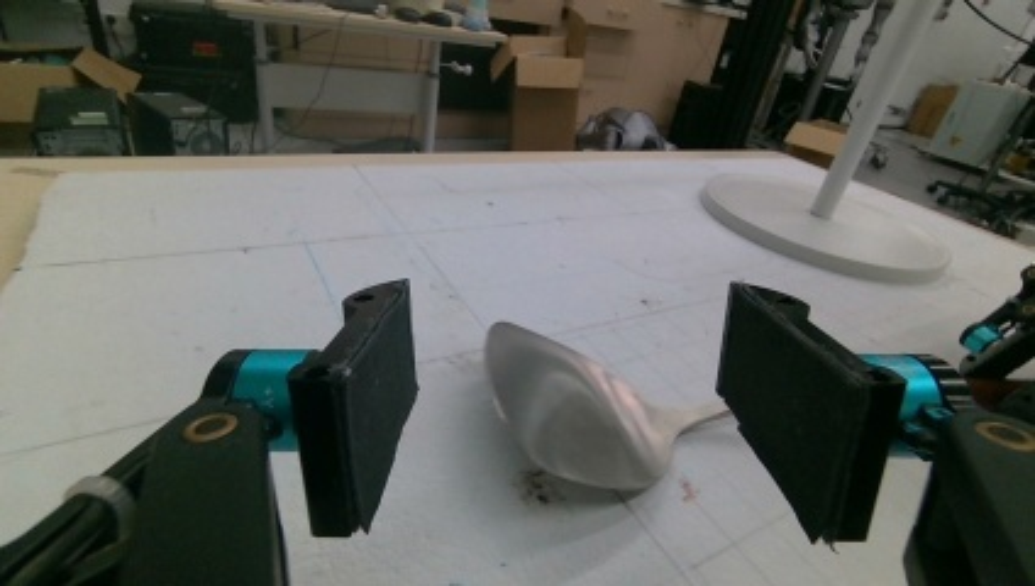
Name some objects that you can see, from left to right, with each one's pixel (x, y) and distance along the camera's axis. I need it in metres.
1. black computer tower: [67, 120], 1.240 m
2. white desk: [128, 289], 0.245 m
3. black computer tower: [162, 123], 1.424 m
4. white desk: [277, 86], 1.800 m
5. cardboard box: [545, 74], 2.224 m
6. metal ladle: [574, 418], 0.186 m
7. gray backpack: [613, 128], 2.677 m
8. white round stand base: [775, 213], 0.465 m
9. cardboard box: [818, 142], 2.758 m
10. cardboard box: [933, 103], 4.369 m
11. white cabinet: [982, 113], 3.774 m

